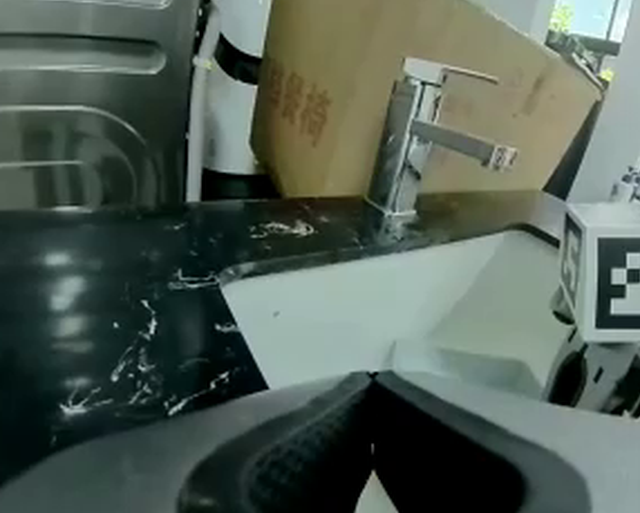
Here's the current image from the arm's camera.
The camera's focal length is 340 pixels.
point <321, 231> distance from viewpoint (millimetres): 319
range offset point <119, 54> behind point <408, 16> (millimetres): 63
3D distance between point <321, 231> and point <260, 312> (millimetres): 94
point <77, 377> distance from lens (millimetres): 142
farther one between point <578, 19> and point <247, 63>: point <578, 19>
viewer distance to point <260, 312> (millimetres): 280
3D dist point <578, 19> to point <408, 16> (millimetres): 4712
